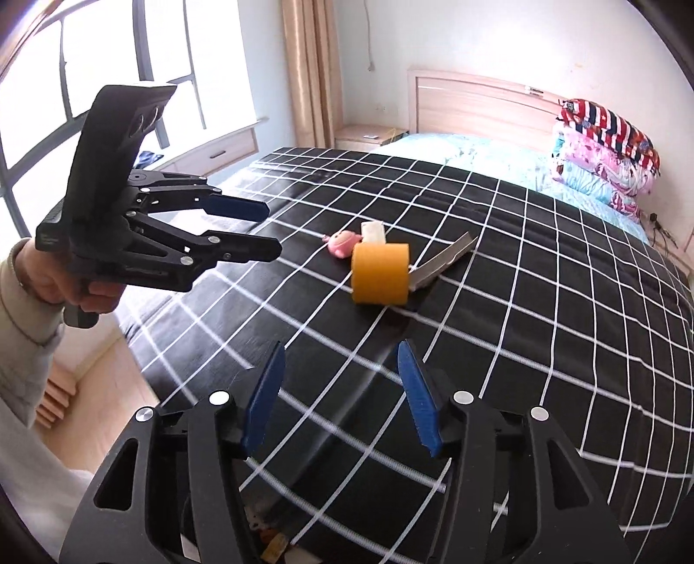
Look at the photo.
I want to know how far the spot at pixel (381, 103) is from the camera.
The spot at pixel (381, 103) sits about 171.8cm away.
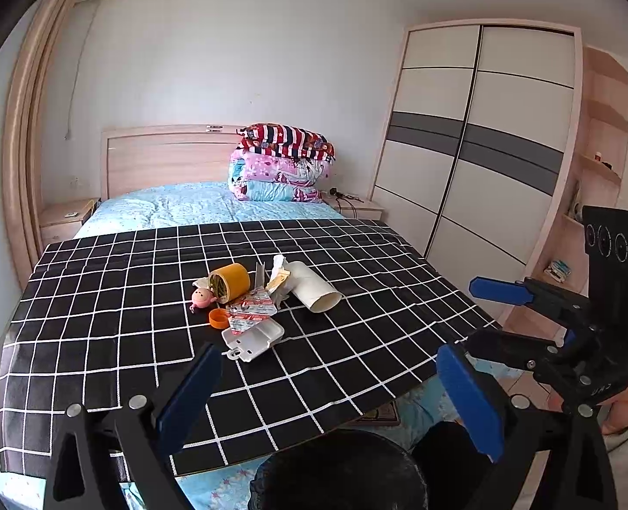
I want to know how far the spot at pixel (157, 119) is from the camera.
The spot at pixel (157, 119) sits about 147.8cm away.
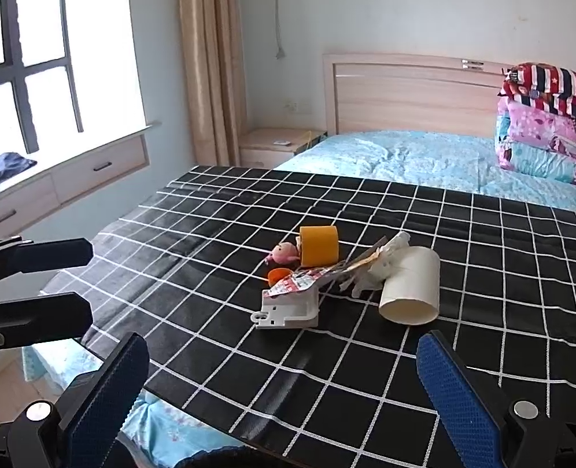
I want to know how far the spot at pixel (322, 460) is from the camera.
The spot at pixel (322, 460) sits about 21.0cm away.
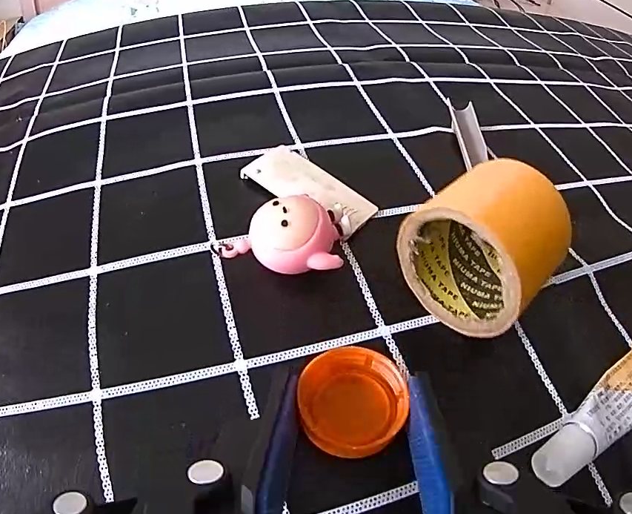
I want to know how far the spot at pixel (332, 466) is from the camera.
The spot at pixel (332, 466) sits about 11.8cm away.
